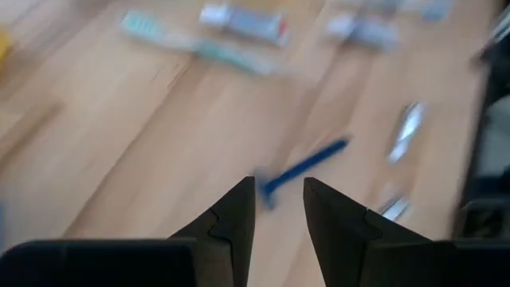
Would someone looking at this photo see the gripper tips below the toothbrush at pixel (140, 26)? Yes
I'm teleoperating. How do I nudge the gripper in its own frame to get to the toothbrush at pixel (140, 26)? 5.1 inches to the left / 3.2 inches up / 7.5 inches forward
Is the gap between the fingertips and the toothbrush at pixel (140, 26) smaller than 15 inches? Yes
